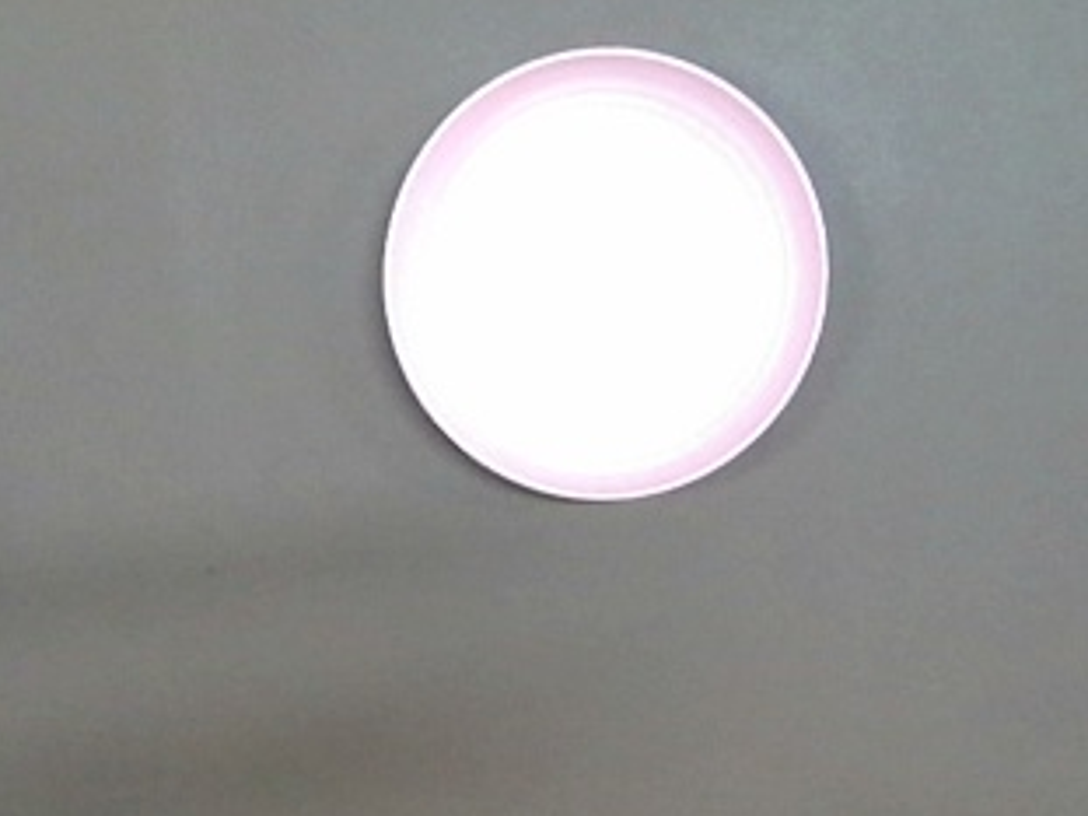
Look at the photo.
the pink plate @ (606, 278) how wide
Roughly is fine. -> Approximately 20cm.
